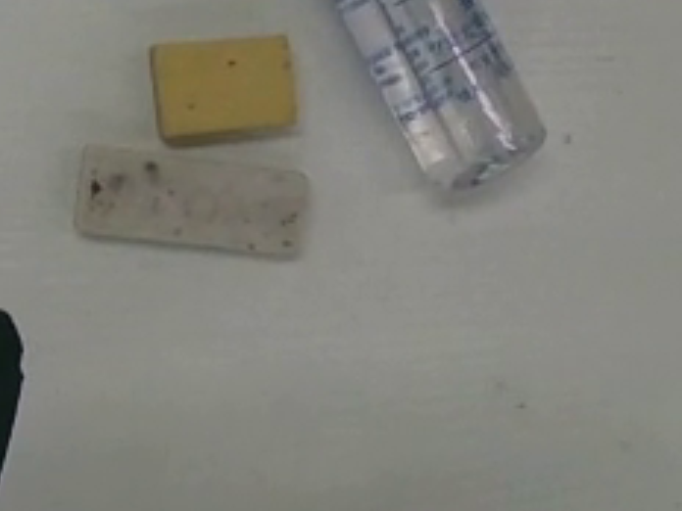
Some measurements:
Input: Is the yellow-tan eraser more than 0.0095 m wide, edge to edge? Not visible? Then just say "absent".
Output: yes
